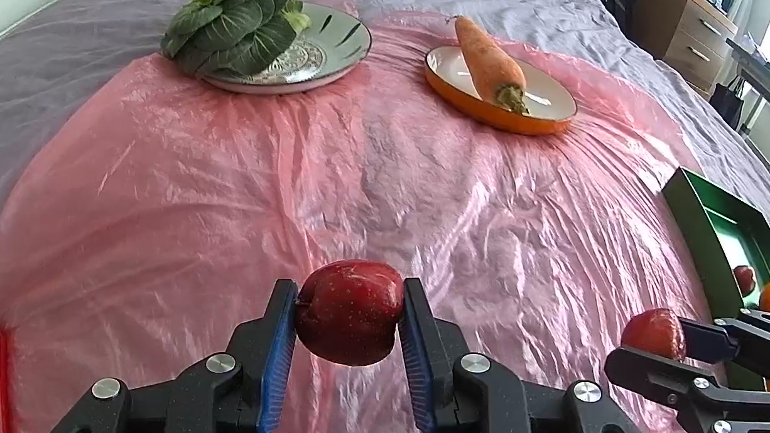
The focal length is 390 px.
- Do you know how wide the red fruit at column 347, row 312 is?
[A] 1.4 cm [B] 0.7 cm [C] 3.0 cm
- C
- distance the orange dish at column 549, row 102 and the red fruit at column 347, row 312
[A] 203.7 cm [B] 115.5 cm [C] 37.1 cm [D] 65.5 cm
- C
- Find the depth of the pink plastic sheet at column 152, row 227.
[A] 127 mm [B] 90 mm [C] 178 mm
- C
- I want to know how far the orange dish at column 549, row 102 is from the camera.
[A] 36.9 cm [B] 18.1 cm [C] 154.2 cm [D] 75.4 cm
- A
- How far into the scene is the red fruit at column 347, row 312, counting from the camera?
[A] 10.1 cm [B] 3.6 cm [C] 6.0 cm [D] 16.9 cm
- A
